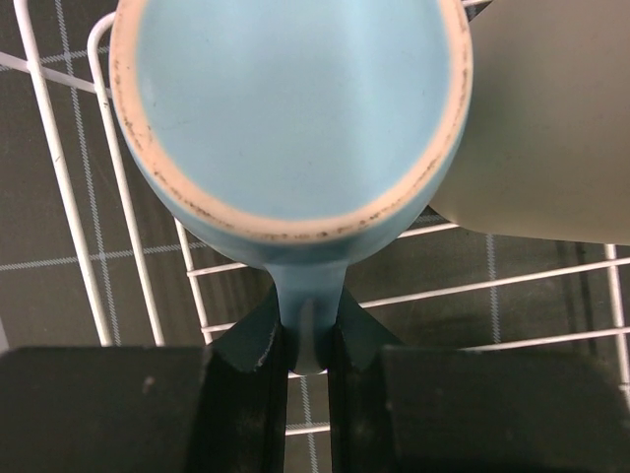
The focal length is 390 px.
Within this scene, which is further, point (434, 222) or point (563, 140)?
point (434, 222)

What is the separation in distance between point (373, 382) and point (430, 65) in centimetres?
4.6

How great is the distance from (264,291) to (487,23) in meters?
0.158

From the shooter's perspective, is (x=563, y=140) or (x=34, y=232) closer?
(x=563, y=140)

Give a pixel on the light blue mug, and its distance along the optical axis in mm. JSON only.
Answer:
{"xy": [296, 108], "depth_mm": 57}

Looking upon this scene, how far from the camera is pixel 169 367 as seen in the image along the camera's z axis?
0.034 meters

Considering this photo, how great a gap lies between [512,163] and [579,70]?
30 mm

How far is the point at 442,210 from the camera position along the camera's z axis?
159mm

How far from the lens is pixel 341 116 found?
0.057 metres

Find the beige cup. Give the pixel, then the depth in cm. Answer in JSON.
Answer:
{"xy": [552, 128], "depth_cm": 6.5}

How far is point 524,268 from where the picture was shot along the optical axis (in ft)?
0.635

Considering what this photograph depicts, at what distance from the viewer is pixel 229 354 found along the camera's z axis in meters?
0.078

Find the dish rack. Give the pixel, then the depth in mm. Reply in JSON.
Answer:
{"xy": [48, 118], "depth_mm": 127}

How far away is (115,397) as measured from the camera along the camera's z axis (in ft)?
0.105

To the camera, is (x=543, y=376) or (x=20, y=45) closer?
(x=543, y=376)

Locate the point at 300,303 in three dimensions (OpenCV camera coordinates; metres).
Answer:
(-0.003, 0.014, 0.084)

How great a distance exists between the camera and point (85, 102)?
205mm

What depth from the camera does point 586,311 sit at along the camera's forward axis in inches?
7.59

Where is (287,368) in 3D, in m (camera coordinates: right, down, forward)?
(-0.008, 0.036, 0.108)
